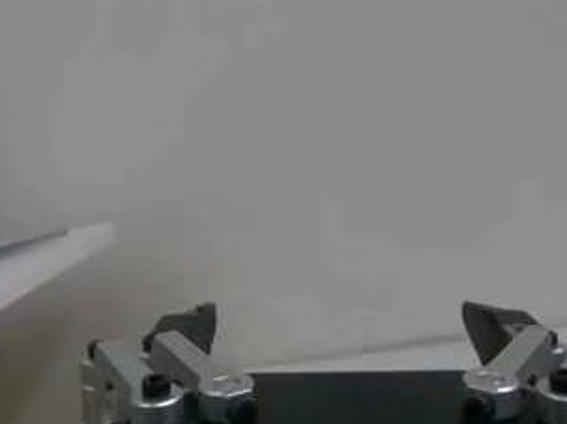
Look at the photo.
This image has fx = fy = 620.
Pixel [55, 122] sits seventy-three centimetres from the camera.
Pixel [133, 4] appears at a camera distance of sixty-eight centimetres.
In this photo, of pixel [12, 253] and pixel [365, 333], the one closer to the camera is pixel [12, 253].
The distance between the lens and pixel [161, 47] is sixty-nine centimetres.
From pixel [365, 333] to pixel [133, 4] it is forty-six centimetres.
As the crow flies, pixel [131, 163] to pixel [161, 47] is fourteen centimetres.
